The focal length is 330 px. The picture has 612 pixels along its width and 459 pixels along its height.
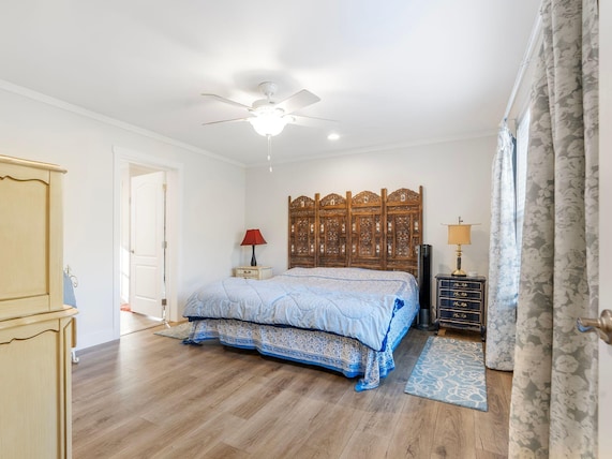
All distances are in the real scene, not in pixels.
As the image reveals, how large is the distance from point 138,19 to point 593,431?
9.42 ft

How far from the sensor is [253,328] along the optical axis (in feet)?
10.6

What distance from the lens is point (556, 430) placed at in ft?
3.72

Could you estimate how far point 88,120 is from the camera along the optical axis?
345 cm

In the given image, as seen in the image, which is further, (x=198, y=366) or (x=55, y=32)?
(x=198, y=366)

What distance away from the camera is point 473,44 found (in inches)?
93.2

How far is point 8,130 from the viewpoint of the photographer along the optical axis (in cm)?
282

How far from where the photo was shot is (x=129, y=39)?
2.20 metres

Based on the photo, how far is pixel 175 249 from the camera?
4.56 metres

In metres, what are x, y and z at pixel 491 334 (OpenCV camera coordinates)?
(1.71, 0.97, 3.10)

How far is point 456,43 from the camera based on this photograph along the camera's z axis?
7.68 ft

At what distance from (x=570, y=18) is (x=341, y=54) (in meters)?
1.58

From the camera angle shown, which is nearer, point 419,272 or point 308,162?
point 419,272

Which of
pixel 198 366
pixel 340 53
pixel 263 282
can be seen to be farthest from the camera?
pixel 263 282

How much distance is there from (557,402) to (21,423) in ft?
6.08

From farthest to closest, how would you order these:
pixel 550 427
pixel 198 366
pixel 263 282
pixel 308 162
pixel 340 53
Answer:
pixel 308 162
pixel 263 282
pixel 198 366
pixel 340 53
pixel 550 427

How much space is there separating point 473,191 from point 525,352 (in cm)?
362

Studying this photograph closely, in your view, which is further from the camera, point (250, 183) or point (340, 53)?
point (250, 183)

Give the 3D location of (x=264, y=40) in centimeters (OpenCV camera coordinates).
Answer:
(-29, -131, 224)

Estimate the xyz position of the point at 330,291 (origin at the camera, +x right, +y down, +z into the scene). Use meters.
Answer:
(0.25, 0.64, 3.39)

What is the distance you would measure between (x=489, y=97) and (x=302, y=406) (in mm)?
3281

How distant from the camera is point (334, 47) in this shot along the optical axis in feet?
7.72

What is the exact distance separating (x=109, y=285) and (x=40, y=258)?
286cm
